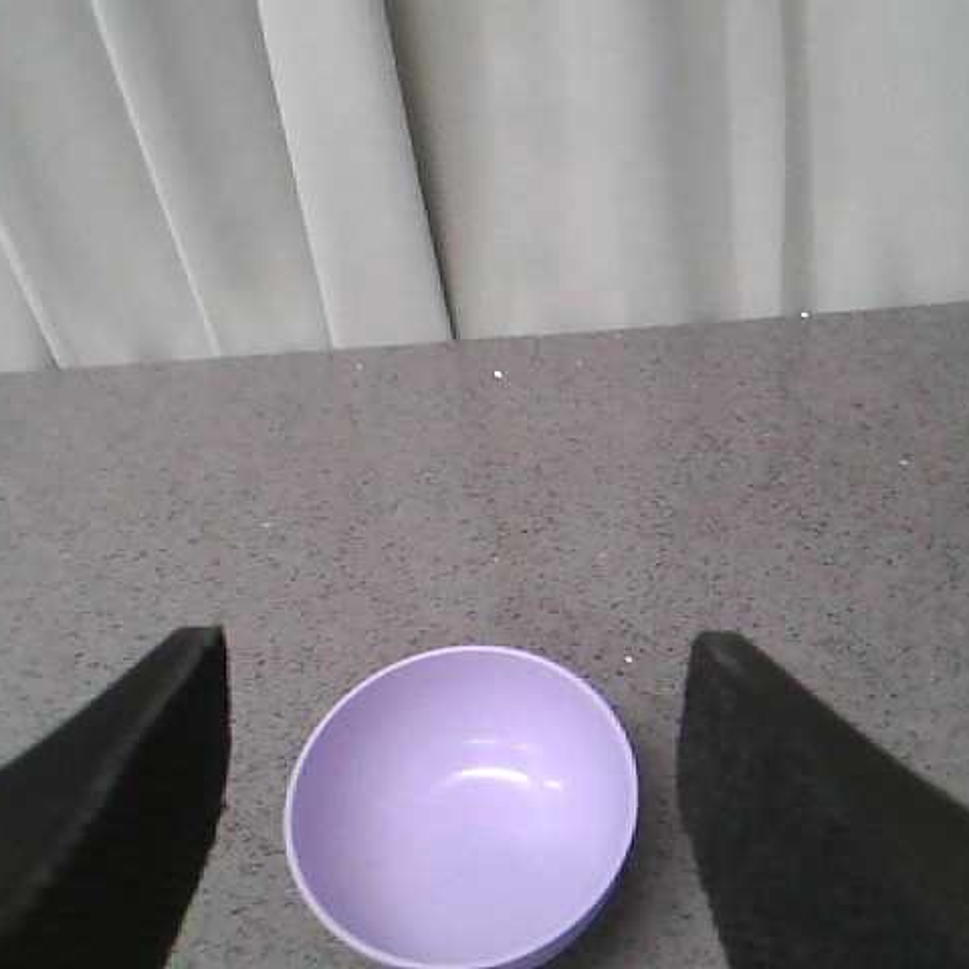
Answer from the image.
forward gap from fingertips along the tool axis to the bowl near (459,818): 0.234 meters.
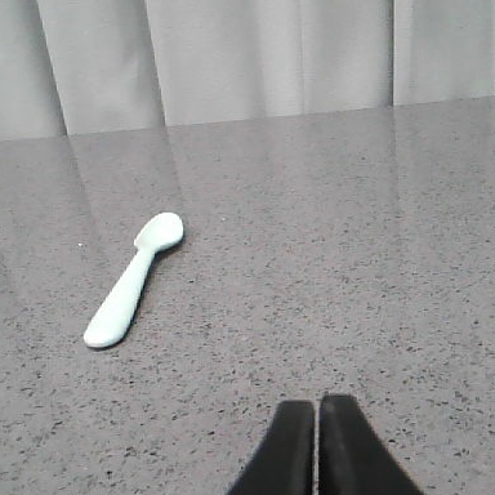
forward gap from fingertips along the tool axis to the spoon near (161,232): 0.327 meters.
